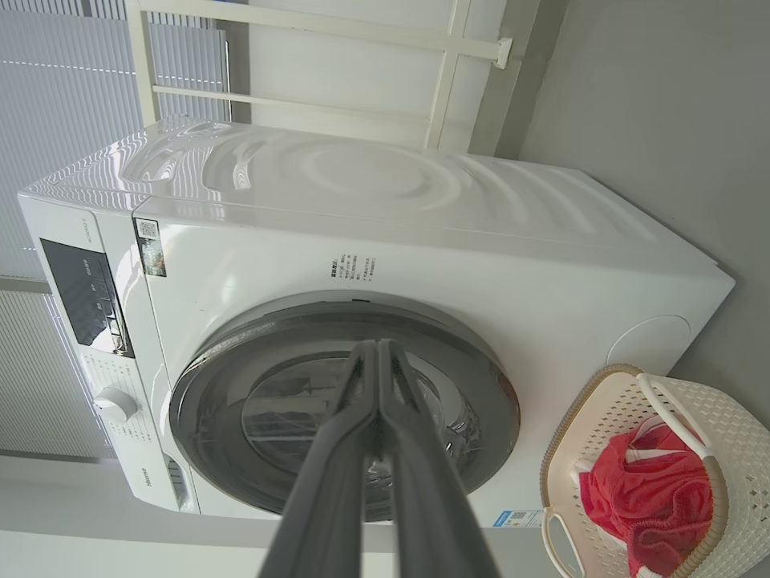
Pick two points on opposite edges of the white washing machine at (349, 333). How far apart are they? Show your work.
Actual size ≈ 76.6 cm
Endpoints: (57, 301), (670, 368)
Size in the image = √((670 - 57)² + (368 - 301)²) = 617 px
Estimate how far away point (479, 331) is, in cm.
45.5
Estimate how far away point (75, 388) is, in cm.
163.0
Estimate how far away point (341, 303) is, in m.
0.408
